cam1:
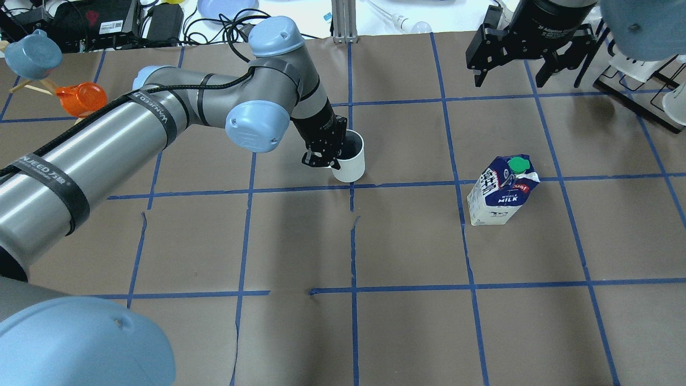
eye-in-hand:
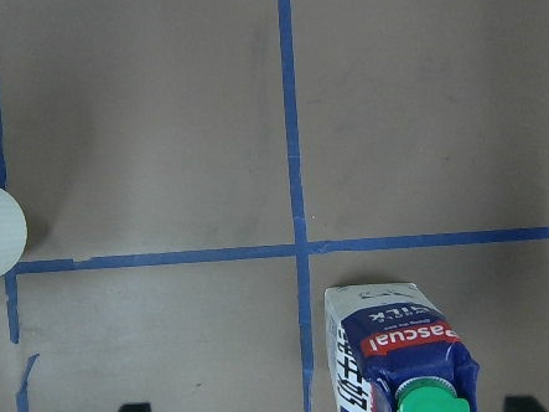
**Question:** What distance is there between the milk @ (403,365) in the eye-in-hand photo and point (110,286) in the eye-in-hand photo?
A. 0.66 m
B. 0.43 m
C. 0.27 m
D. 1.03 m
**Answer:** C. 0.27 m

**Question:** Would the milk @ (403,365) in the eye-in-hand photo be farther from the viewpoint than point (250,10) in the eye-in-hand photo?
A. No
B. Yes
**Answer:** A. No

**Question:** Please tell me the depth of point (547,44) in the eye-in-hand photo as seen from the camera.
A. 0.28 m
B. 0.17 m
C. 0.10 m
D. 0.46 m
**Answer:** D. 0.46 m

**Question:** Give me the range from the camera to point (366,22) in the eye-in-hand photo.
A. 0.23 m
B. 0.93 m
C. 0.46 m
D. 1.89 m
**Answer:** C. 0.46 m

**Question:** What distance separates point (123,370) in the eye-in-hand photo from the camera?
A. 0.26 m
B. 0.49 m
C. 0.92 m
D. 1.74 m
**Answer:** B. 0.49 m

